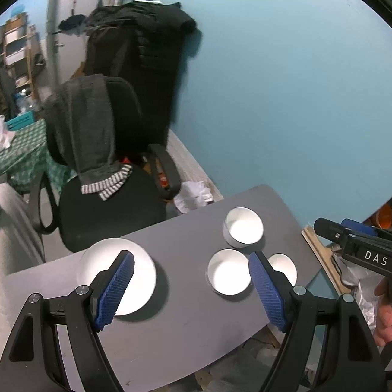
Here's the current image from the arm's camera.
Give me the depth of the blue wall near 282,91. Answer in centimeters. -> 45.6 cm
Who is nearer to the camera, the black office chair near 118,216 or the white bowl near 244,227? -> The white bowl
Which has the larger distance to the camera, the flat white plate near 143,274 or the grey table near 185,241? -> The grey table
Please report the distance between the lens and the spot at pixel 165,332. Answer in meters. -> 0.306 m
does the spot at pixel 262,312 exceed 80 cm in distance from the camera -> No
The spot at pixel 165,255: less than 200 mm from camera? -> No
